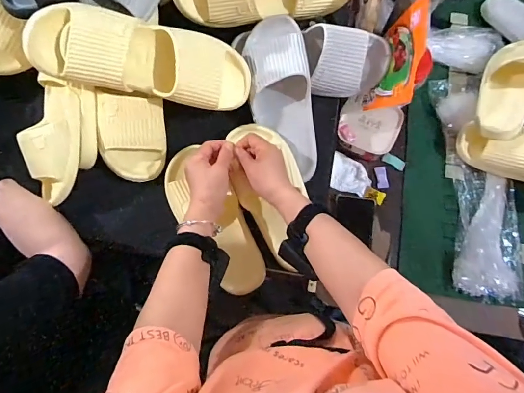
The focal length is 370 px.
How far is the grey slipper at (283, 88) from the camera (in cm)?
60.3
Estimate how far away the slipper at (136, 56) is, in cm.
53.4
